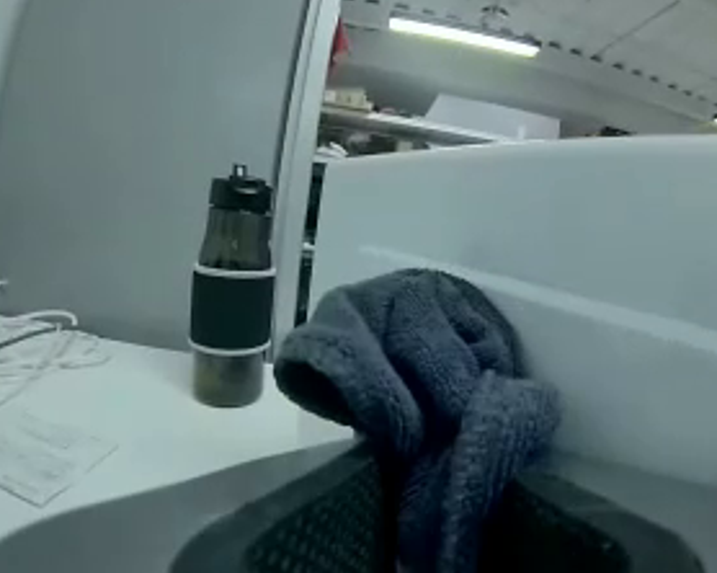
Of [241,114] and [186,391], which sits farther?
[241,114]

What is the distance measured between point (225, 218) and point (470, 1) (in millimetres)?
3276

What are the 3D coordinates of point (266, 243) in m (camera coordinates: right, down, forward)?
(-0.105, -0.048, 0.445)

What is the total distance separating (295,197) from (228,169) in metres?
0.12

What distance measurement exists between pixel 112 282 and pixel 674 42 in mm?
3949

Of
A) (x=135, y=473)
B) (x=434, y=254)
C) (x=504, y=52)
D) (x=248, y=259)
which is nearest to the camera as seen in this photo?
(x=434, y=254)

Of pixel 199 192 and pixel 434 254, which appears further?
pixel 199 192

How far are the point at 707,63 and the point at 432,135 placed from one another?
2.67 meters

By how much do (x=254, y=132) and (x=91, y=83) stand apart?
0.29 m

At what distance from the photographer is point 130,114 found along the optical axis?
56.2 cm

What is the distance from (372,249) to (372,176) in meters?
0.04

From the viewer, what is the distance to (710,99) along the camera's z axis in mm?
2826

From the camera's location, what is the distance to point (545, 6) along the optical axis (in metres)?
2.39

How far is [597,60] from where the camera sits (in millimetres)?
2954

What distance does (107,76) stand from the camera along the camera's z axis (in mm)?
541

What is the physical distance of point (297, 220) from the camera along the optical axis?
0.64 metres

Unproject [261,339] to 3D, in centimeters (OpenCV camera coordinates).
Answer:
(-11.3, 6.2, 45.5)

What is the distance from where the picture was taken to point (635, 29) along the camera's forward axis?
2.26 m

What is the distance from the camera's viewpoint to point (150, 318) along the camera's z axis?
2.066 feet

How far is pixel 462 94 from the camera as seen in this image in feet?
10.94

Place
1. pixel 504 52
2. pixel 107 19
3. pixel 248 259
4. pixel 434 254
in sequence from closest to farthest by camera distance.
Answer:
pixel 434 254 → pixel 248 259 → pixel 107 19 → pixel 504 52

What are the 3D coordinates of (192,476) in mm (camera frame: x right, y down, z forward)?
(-143, 161, 313)

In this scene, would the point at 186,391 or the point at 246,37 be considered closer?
the point at 186,391
